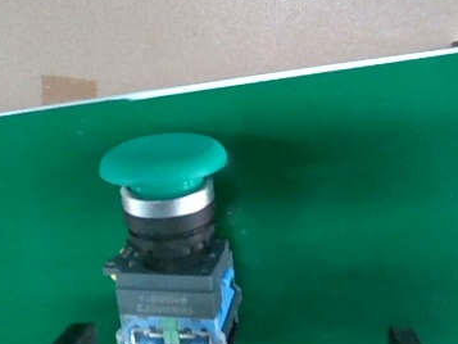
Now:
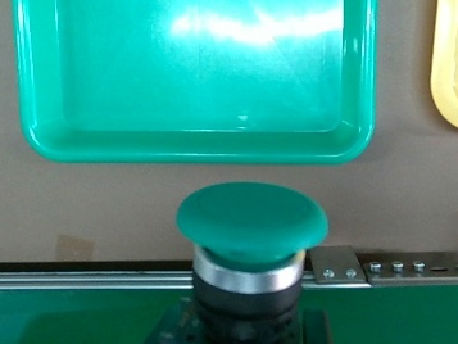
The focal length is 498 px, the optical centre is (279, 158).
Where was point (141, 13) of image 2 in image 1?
out of view
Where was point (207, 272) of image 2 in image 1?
moved
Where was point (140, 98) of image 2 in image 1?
out of view
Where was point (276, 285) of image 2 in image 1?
moved
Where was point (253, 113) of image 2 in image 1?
out of view
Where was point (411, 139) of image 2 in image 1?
out of view
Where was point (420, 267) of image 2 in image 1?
out of view
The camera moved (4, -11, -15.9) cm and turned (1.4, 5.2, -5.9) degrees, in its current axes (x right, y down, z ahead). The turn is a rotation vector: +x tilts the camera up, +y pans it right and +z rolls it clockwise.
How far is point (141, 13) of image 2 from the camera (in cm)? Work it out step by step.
Match in image 1: out of view, so can't triangulate
Depth ≈ 36.2 cm
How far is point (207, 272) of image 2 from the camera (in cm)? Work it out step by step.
Match in image 1: it moved, so can't triangulate
Depth ≈ 12.2 cm
